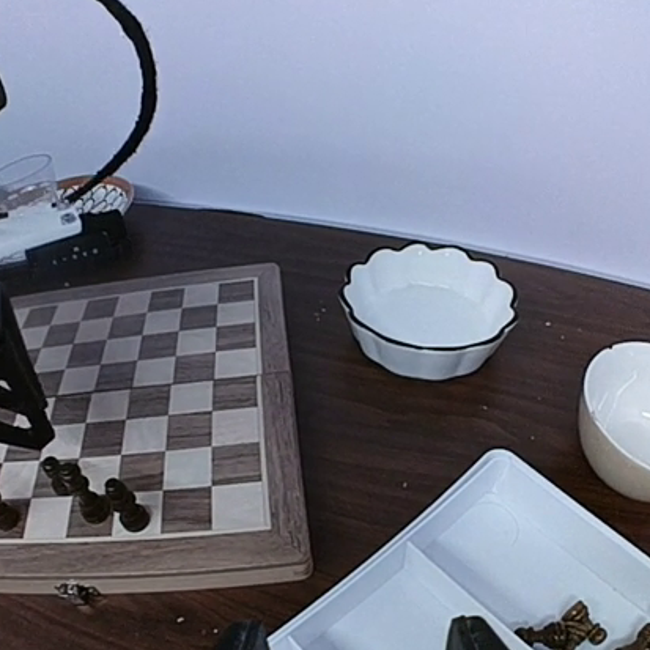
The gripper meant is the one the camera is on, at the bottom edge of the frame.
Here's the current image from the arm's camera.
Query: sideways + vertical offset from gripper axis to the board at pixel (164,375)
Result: 13.7 centimeters to the left and 7.2 centimeters down
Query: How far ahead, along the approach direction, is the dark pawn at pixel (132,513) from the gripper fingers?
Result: Roughly 15.4 centimeters
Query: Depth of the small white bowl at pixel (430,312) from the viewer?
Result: Roughly 44.9 centimeters
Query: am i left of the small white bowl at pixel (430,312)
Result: Yes
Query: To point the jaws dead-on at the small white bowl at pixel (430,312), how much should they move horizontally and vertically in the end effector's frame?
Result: 6.6 centimeters to the right and 5.6 centimeters down
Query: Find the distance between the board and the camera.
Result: Roughly 37.1 centimeters
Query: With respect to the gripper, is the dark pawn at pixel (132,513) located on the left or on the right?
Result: Left
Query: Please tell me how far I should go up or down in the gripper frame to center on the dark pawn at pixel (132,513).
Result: 10.2 centimeters down
